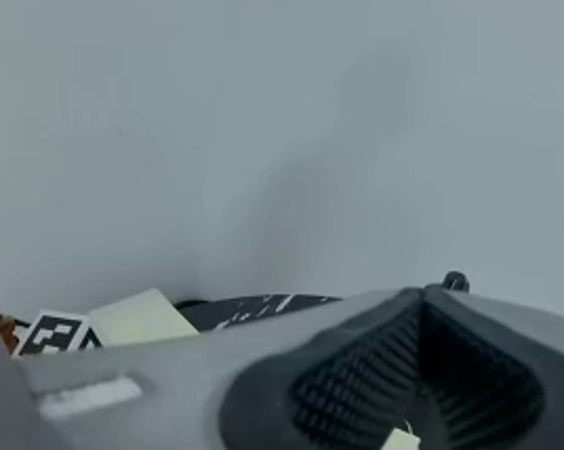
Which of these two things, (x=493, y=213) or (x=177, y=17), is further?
(x=177, y=17)

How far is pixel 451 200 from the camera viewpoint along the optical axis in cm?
77.6

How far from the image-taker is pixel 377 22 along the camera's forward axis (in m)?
0.82

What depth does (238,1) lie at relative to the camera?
1.15m

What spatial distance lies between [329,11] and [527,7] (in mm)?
656

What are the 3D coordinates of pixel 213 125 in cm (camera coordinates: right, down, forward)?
(-29.4, -39.3, 133.0)

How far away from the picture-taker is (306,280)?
3.799 feet

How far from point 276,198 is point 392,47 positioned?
2.157 feet

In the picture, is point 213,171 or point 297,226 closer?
point 297,226

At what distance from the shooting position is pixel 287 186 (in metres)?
1.14

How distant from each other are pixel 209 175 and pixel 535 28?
4.346 ft

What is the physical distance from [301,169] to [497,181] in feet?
2.08

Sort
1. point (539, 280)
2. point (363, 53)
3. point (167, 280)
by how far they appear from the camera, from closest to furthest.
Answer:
point (539, 280), point (363, 53), point (167, 280)

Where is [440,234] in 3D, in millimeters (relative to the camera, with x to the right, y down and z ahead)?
(425, 42, 814)

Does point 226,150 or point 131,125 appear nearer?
point 131,125

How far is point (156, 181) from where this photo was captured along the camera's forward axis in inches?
48.91

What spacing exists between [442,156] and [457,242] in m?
0.24

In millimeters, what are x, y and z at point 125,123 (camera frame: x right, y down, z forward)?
(-540, -308, 1074)

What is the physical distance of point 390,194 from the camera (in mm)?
893

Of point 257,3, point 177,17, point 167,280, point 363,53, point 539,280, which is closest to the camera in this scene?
point 539,280

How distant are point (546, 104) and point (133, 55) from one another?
1263mm

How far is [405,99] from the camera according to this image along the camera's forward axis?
811mm

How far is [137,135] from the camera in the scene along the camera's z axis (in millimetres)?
1125
